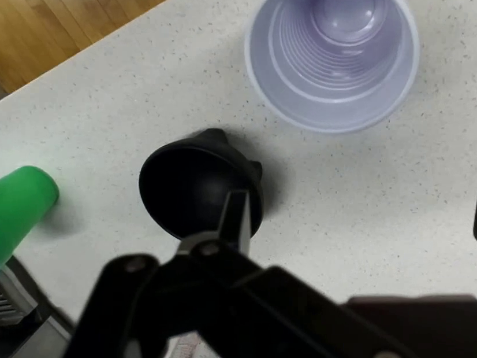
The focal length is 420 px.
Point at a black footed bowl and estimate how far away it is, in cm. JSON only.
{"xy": [193, 180], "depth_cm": 44.4}
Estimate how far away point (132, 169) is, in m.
0.476
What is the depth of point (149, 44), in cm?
38.9
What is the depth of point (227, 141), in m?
0.418
